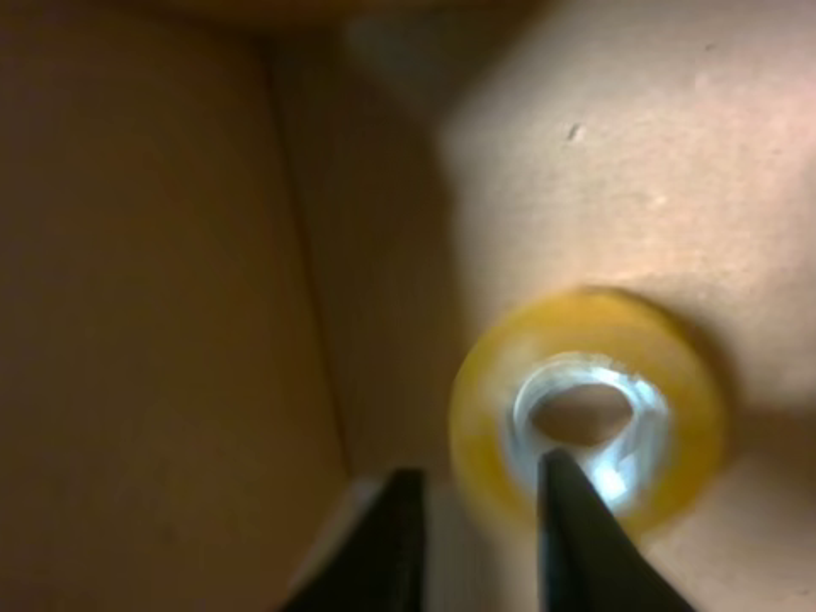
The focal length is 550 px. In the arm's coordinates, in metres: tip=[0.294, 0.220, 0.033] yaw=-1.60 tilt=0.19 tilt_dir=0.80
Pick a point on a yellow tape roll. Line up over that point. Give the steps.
Yellow tape roll: at (592, 325)
Going straight down, the gripper lands at: (497, 400)
Offset right in the picture ≈ 0.021 m
Offset up in the picture ≈ 0.020 m
Picture right, in the arm's axes = (cos(yaw), sin(yaw)) = (cos(-1.60), sin(-1.60)) = (-0.029, -1.000)
Picture up, in the arm's axes = (-sin(yaw), cos(yaw)) = (1.000, -0.029)
Move = offset right · picture right + offset up · picture up = 0.021 · (-0.029, -1.000) + 0.020 · (1.000, -0.029) = (0.019, -0.022) m
Target = tip + move = (0.294, 0.220) + (0.019, -0.022) = (0.313, 0.198) m
Length of the move = √(0.019² + (-0.022)²) = 0.029 m
Lined up already (within 0.02 m)? 0.029 ≥ 0.02, so no
